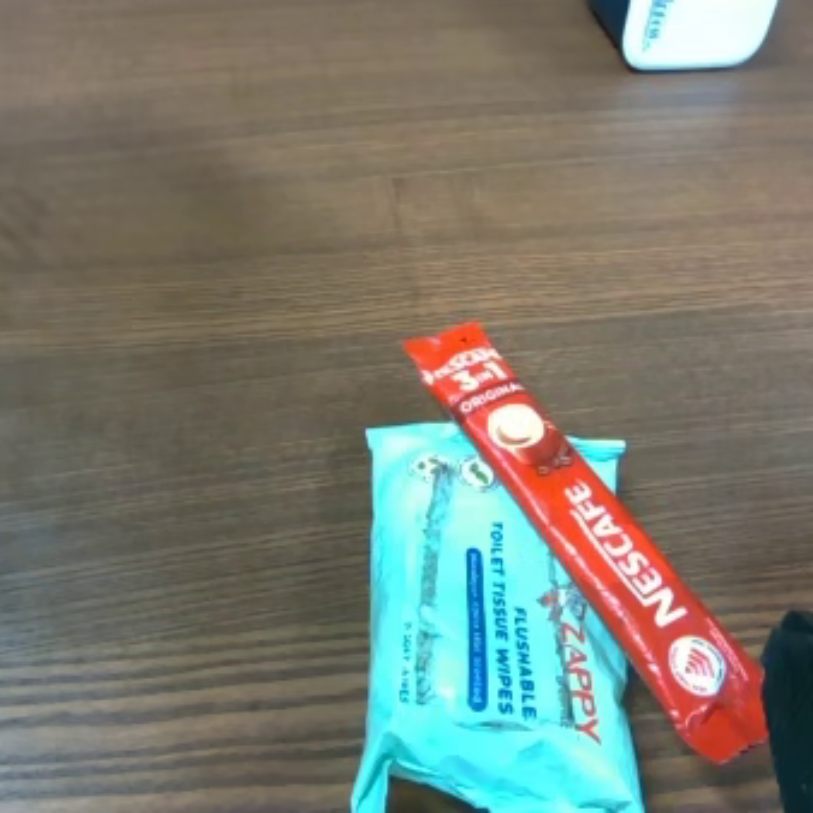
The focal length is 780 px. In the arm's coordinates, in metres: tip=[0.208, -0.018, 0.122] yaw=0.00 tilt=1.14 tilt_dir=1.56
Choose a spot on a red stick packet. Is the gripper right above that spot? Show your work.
Red stick packet: at (703, 677)
Spot straight below the gripper: below the image
Offset right in the image ≈ 0.090 m
Offset up in the image ≈ 0.034 m
Image right, in the arm's axes = (cos(yaw), sin(yaw)) = (cos(0.00), sin(0.00)) = (1.000, 0.000)
Image up, in the arm's axes = (-sin(yaw), cos(yaw)) = (0.000, 1.000)
Move = offset right × image right + offset up × image up = 0.090 × (1.000, 0.000) + 0.034 × (0.000, 1.000) = (0.090, 0.034) m
Goal = tip + move = (0.208, -0.018) + (0.090, 0.034) = (0.298, 0.016) m
Length of the move = √(0.090² + 0.034²) = 0.096 m
Lined up (within 0.02 m)? 0.096 ≥ 0.02, so no
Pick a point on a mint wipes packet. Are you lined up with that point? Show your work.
Mint wipes packet: at (499, 727)
Spot straight below the gripper: below the image
Offset right in the image ≈ 0.036 m
Offset up in the image ≈ 0.021 m
Image right, in the arm's axes = (cos(yaw), sin(yaw)) = (cos(0.00), sin(0.00)) = (1.000, 0.000)
Image up, in the arm's axes = (-sin(yaw), cos(yaw)) = (0.000, 1.000)
Move = offset right × image right + offset up × image up = 0.036 × (1.000, 0.000) + 0.021 × (0.000, 1.000) = (0.036, 0.021) m
Goal = tip + move = (0.208, -0.018) + (0.036, 0.021) = (0.244, 0.003) m
Length of the move = √(0.036² + 0.021²) = 0.042 m
Lined up (within 0.02 m)? 0.042 ≥ 0.02, so no
